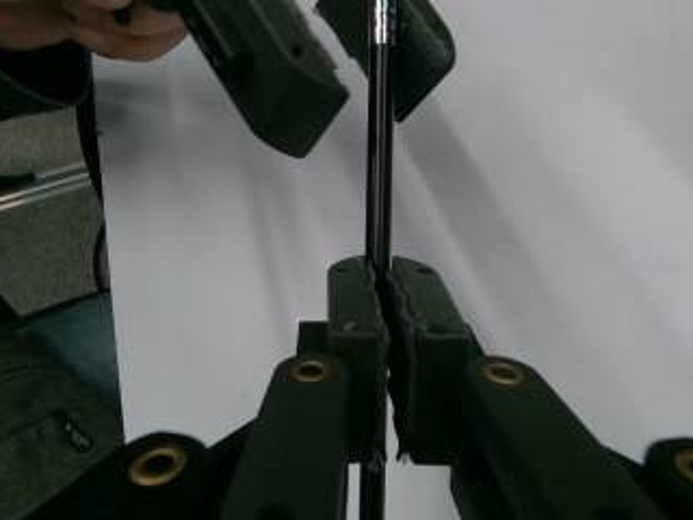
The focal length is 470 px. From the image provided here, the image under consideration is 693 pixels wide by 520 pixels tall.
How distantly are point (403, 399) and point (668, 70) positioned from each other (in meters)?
0.252

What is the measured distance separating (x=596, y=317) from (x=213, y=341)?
0.147m

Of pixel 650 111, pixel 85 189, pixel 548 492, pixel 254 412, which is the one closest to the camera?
pixel 548 492

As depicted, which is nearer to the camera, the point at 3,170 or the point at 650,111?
the point at 650,111

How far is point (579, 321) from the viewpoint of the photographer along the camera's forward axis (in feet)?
0.585

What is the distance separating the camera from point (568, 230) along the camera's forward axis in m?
0.198

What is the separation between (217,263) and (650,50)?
9.65 inches

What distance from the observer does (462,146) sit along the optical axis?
22.7 cm

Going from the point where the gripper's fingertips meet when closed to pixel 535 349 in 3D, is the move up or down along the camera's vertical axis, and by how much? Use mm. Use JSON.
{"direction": "down", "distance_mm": 26}

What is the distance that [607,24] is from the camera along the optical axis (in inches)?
10.31

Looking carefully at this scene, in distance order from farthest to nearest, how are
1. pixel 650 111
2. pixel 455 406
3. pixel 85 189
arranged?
pixel 85 189
pixel 650 111
pixel 455 406

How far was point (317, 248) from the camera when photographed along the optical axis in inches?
8.05

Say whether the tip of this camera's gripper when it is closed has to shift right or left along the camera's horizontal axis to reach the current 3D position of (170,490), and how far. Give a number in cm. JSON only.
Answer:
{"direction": "left", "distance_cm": 2.4}

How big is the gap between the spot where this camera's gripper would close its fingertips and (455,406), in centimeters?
4.4

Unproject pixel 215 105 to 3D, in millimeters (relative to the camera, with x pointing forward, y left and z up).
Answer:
(256, 72, 85)

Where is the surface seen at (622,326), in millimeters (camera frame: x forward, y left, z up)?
(176, -102, -24)

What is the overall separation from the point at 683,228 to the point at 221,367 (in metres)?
0.193

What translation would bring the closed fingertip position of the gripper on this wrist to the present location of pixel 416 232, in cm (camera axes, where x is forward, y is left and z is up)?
(9.2, -2.5, 1.8)

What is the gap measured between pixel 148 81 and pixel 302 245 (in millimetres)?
152

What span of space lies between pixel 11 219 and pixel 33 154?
19.4cm

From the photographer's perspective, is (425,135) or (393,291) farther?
(425,135)

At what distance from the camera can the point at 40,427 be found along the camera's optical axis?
22.0 centimetres

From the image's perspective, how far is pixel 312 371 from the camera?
0.070 m

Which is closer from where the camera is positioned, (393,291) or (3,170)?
(393,291)

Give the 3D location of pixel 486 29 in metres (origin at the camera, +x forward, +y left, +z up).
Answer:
(0.269, -0.079, 0.131)

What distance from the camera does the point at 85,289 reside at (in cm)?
92.4

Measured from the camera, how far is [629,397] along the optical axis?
16.3cm
